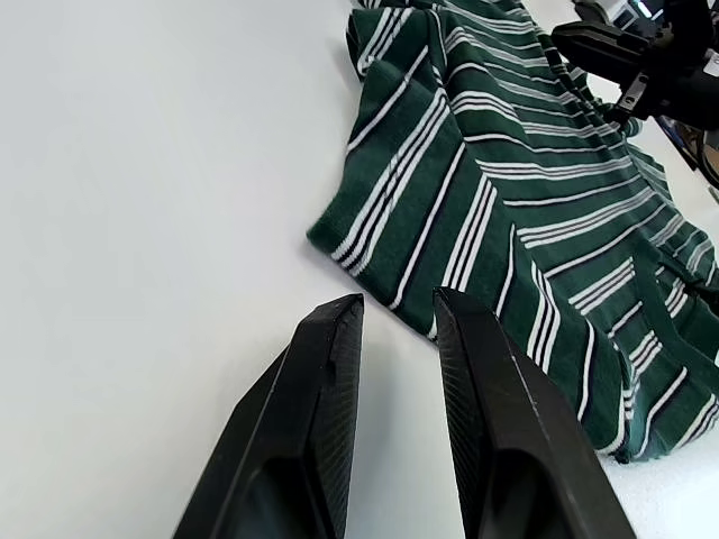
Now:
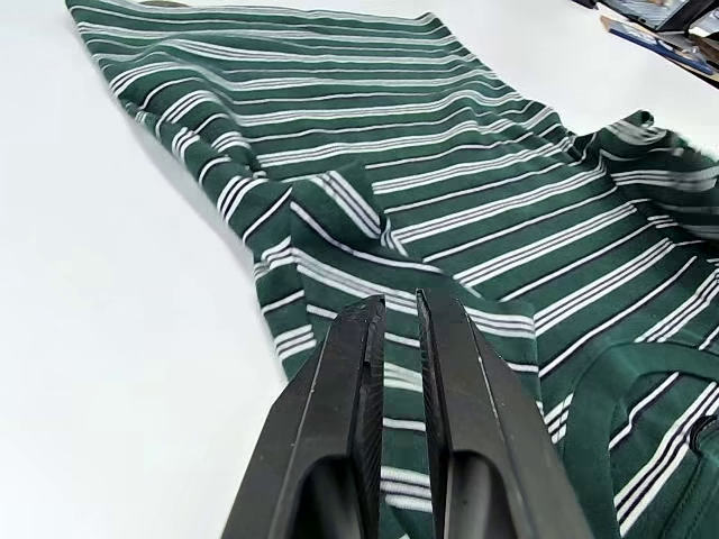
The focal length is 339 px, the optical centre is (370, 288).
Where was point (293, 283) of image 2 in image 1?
moved
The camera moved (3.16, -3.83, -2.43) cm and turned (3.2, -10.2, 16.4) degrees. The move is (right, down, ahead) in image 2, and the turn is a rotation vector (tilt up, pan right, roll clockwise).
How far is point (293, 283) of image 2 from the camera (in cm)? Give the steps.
Same point in image 1: it moved, so can't triangulate
Depth by eye ≈ 16.1 cm
